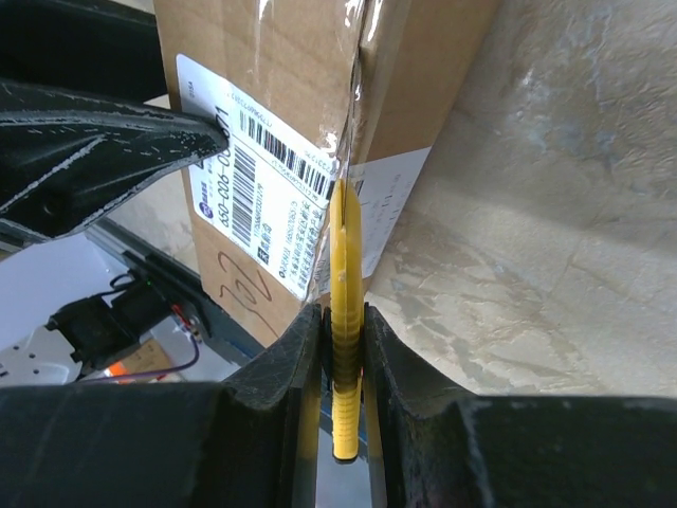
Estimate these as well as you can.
What's the camera depth reading for point [245, 358]?
[a] 51.1 cm [b] 97.6 cm [c] 186.4 cm
a
Determine whether point [572, 209] is positioned farther from the camera than point [341, 339].
[a] Yes [b] No
a
Estimate how far from the lens point [207, 66] is.
[a] 12.0 cm [b] 6.1 cm
a
I'd like the distance from the camera to point [288, 349].
[a] 16.5 cm [b] 9.8 cm
b
Need to know if point [202, 308] is further from the camera than point [559, 331].
[a] No [b] Yes
b
I need the actual distance from point [202, 308] to point [288, 349], not the on-screen one.
[a] 45.7 cm [b] 220.7 cm [c] 100.5 cm [d] 484.6 cm
a
What's the straight distance from point [572, 209] over to point [207, 66]?
[a] 21.9 cm [b] 13.0 cm
b
